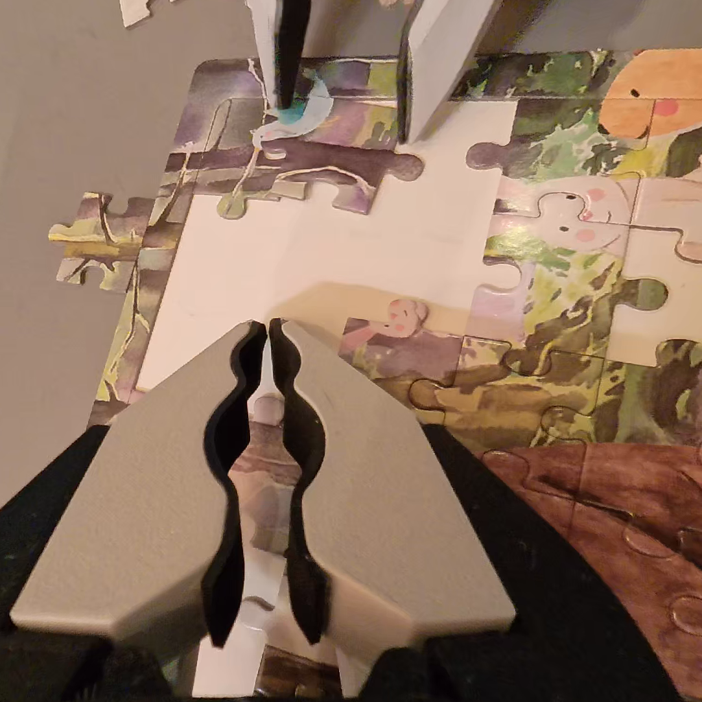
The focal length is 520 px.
Relative to the camera, the partly built jigsaw at x=662, y=537 sits at a depth of 12 cm.
The range from the camera to the point at x=460, y=18 is 13 cm.
From where the picture was taken, the point at x=603, y=288 is about 14 cm away.
The distance from the camera to the white backing at x=325, y=247 comes out to 16 cm.
